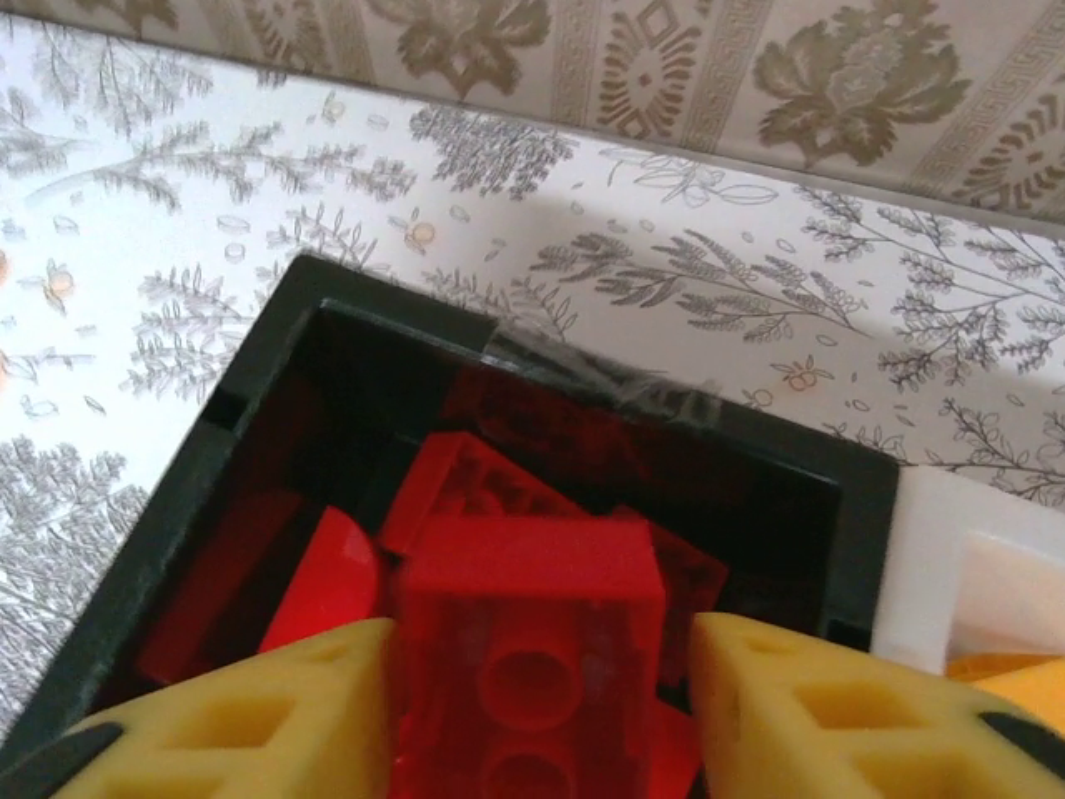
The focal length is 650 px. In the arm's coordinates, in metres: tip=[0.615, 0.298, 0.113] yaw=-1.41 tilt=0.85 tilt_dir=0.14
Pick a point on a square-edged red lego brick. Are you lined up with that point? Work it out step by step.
Square-edged red lego brick: at (526, 640)
Where the gripper would land, going straight down: (545, 646)
Error right in the picture: about -0.002 m
Error up in the picture: about -0.001 m
Picture right, in the arm's axes = (cos(yaw), sin(yaw)) = (cos(-1.41), sin(-1.41)) = (0.160, -0.987)
Picture up, in the arm's axes = (-sin(yaw), cos(yaw)) = (0.987, 0.160)
Move = error right * picture right + error up * picture up = -0.002 * (0.160, -0.987) + (-0.001) * (0.987, 0.160) = (-0.001, 0.002) m
Goal = tip + move = (0.615, 0.298) + (-0.001, 0.002) = (0.614, 0.300) m
Distance to move = sqrt((-0.001)^2 + 0.002^2) = 0.002 m
Lined up (within 0.02 m)? 0.002 < 0.02, so yes
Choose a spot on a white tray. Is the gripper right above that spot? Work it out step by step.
White tray: at (982, 583)
Where the gripper would land, going straight down: (545, 646)
Error right in the picture: about 0.083 m
Error up in the picture: about 0.010 m
Picture right, in the arm's axes = (cos(yaw), sin(yaw)) = (cos(-1.41), sin(-1.41)) = (0.160, -0.987)
Picture up, in the arm's axes = (-sin(yaw), cos(yaw)) = (0.987, 0.160)
Move = error right * picture right + error up * picture up = 0.083 * (0.160, -0.987) + 0.010 * (0.987, 0.160) = (0.023, -0.080) m
Goal = tip + move = (0.615, 0.298) + (0.023, -0.080) = (0.638, 0.218) m
Distance to move = sqrt(0.023^2 + (-0.080)^2) = 0.083 m
Lined up (within 0.02 m)? 0.083 >= 0.02, so no
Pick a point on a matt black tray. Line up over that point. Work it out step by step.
Matt black tray: at (177, 508)
Where the gripper would land, going straight down: (545, 646)
Error right in the picture: about -0.060 m
Error up in the picture: about 0.022 m
Picture right, in the arm's axes = (cos(yaw), sin(yaw)) = (cos(-1.41), sin(-1.41)) = (0.160, -0.987)
Picture up, in the arm's axes = (-sin(yaw), cos(yaw)) = (0.987, 0.160)
Move = error right * picture right + error up * picture up = -0.060 * (0.160, -0.987) + 0.022 * (0.987, 0.160) = (0.012, 0.063) m
Goal = tip + move = (0.615, 0.298) + (0.012, 0.063) = (0.627, 0.361) m
Distance to move = sqrt(0.012^2 + 0.063^2) = 0.064 m
Lined up already (within 0.02 m)? 0.064 >= 0.02, so no
